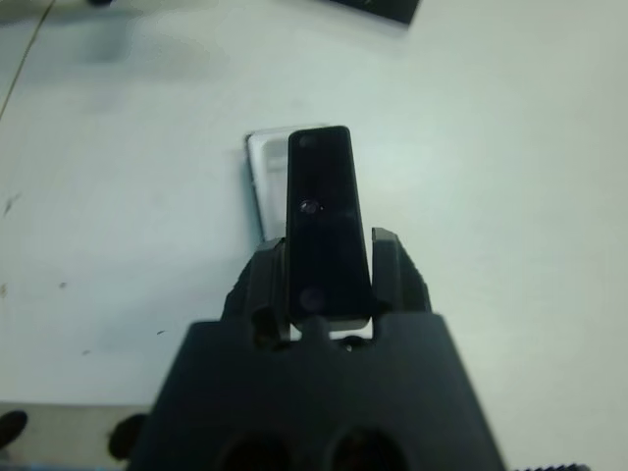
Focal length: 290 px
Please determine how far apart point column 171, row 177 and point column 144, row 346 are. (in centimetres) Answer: 10.0cm
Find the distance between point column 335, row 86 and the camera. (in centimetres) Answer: 21.1cm
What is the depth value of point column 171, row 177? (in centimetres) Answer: 17.9cm
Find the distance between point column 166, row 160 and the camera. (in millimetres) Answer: 182mm
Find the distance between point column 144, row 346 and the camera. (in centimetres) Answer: 15.4cm
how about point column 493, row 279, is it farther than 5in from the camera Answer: yep
